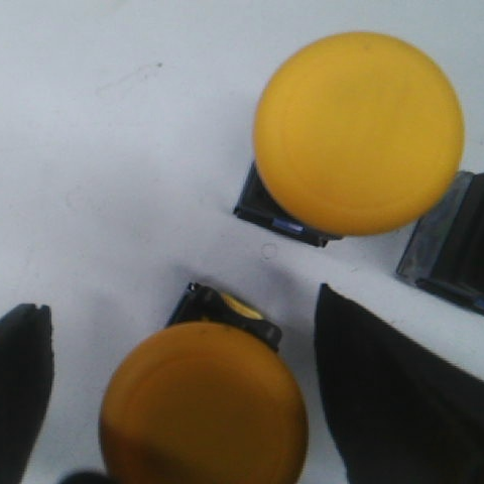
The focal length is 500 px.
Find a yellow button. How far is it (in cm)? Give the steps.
Pixel: (358, 123)
Edges: (254, 133), (463, 133)
Size in pixels = 463 - 254 = 209 px
Actual size ≈ 3.8 cm
Distance from the camera = focal length · actual size / size in pixels = 500 · 3.8 / 209 = 9.1 cm
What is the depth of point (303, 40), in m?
0.170
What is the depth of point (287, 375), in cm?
9.2
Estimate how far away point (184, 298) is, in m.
0.147
